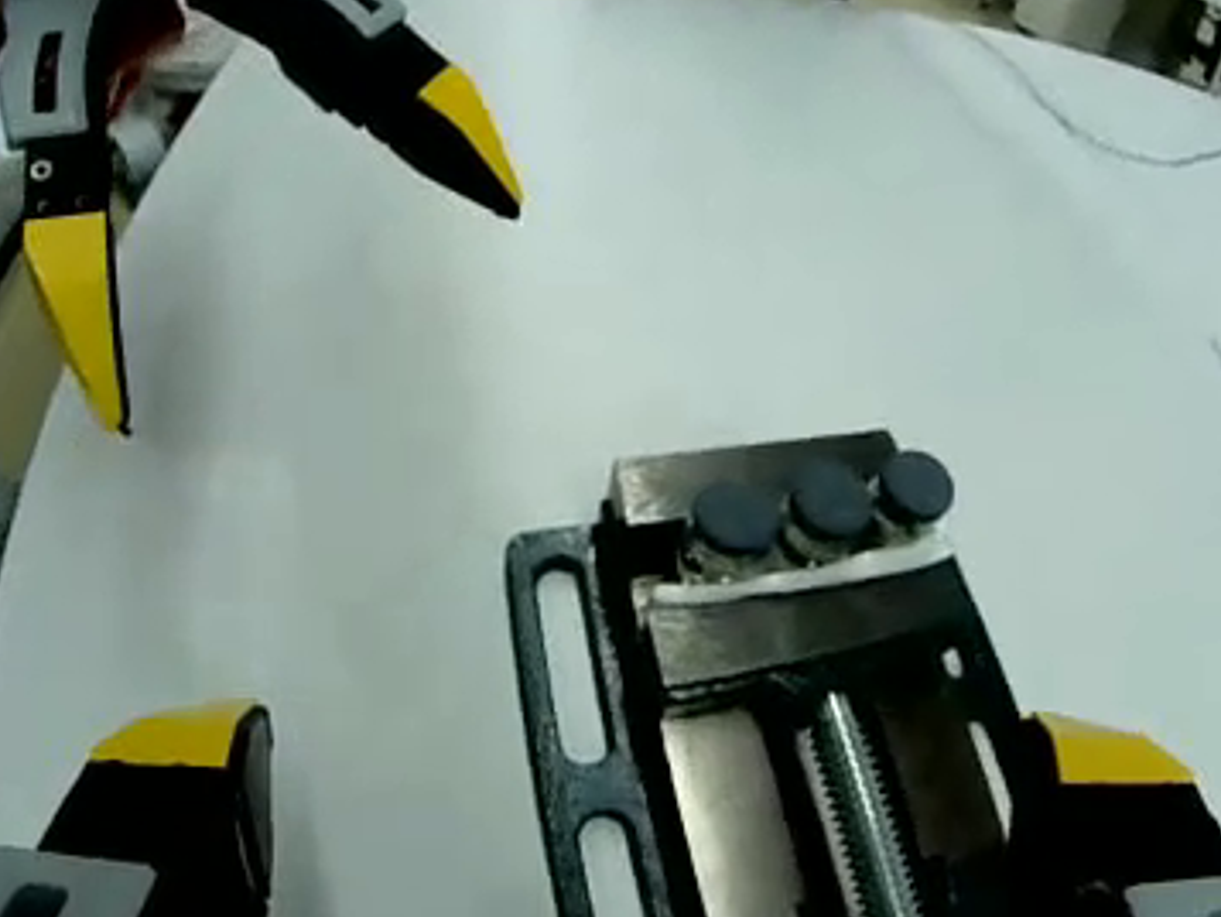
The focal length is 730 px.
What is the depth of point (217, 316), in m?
0.256
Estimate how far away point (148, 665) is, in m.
0.164
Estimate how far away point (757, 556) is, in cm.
14.6
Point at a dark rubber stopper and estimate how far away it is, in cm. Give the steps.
Location: (740, 518)
Edge pixels: (692, 520), (778, 520)
Size in the image = 778 − 692 = 86 px
Real size ≈ 1.9 cm
Distance = focal length × real size ÷ size in the image = 730 × 1.9 ÷ 86 = 16.1 cm
